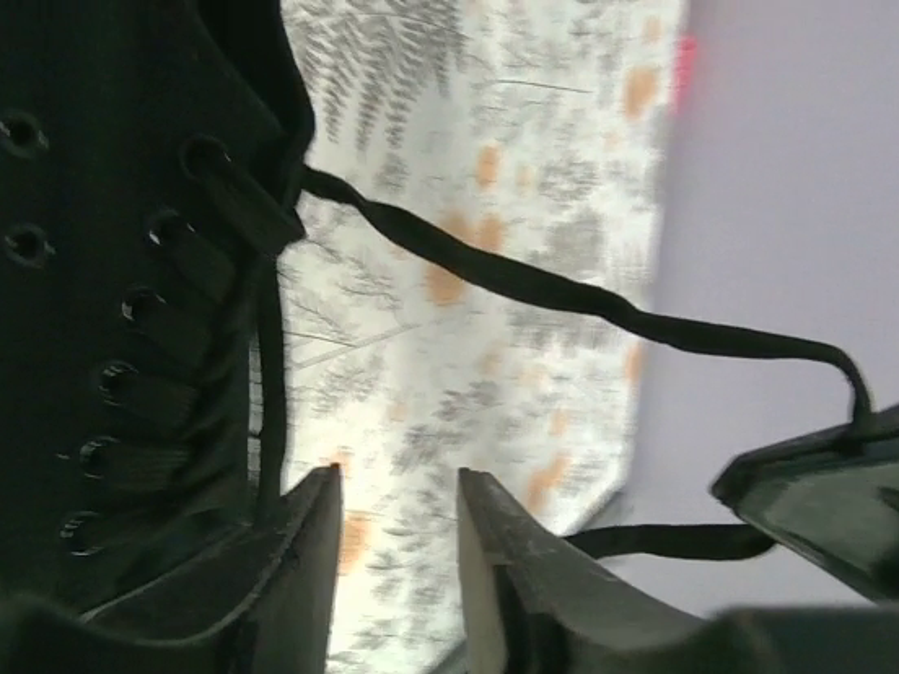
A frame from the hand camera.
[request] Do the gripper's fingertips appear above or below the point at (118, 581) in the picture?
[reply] Above
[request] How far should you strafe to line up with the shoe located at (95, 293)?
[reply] Left: 0.060 m
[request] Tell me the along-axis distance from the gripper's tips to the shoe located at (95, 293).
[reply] Approx. 0.022 m
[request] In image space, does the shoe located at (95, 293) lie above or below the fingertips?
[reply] Above
